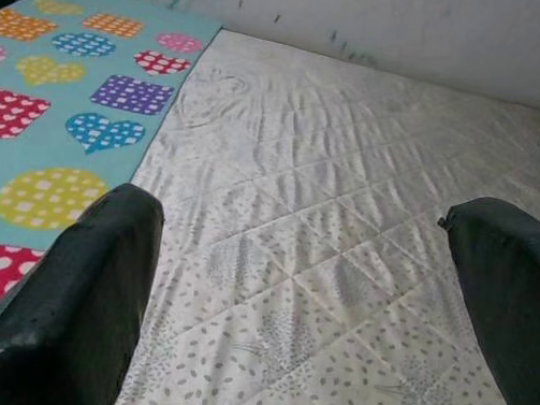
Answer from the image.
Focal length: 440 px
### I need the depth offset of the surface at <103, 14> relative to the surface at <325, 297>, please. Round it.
61 centimetres

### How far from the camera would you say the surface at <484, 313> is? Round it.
9 centimetres

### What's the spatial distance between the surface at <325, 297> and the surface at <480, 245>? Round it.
47 centimetres

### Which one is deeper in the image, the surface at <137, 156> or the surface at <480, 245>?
The surface at <137, 156>

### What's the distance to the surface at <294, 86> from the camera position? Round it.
110 centimetres

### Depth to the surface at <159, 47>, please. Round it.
108 centimetres

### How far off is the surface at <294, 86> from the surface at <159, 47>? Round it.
35 centimetres

